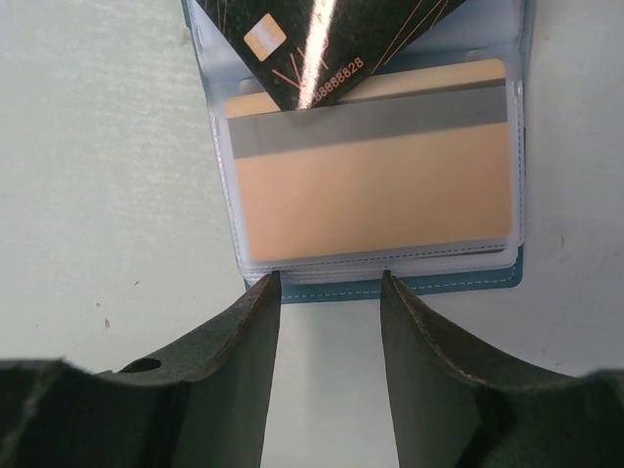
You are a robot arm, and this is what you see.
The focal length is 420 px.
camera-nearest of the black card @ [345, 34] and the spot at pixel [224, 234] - the black card @ [345, 34]
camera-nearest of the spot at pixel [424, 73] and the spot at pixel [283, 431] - the spot at pixel [424, 73]
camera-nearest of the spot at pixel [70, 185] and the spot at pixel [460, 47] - the spot at pixel [460, 47]
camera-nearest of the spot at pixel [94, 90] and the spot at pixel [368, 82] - the spot at pixel [368, 82]
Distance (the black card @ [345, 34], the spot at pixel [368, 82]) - 0.015 m
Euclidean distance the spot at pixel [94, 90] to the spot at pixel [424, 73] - 0.111 m
